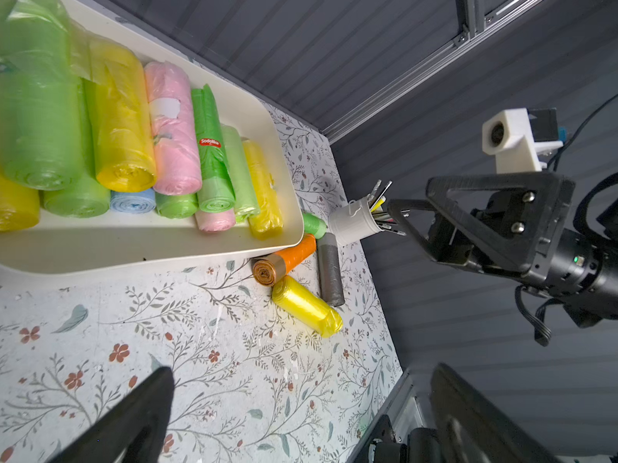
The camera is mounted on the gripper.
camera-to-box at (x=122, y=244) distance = 274 millimeters
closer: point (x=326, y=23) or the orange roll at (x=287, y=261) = the orange roll at (x=287, y=261)
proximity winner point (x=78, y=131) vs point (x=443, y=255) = point (x=78, y=131)
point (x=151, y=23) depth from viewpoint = 428 millimeters
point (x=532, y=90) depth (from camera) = 611 millimeters
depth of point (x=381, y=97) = 791 millimeters
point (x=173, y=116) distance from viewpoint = 269 millimeters
